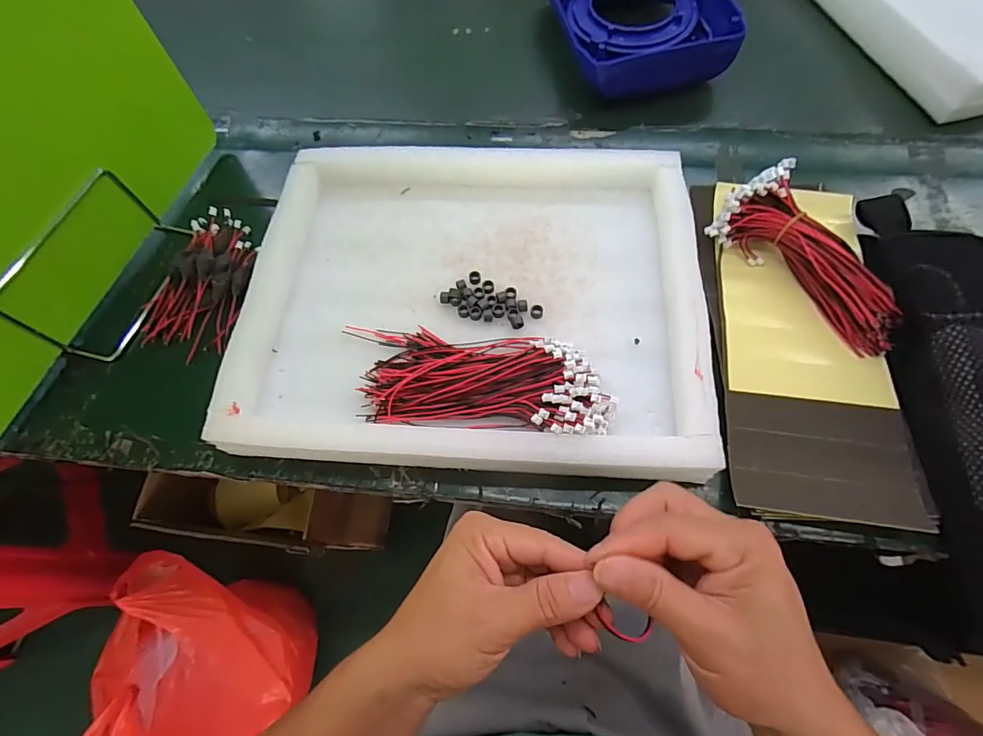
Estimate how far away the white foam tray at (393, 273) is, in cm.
37.7
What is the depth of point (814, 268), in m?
0.348
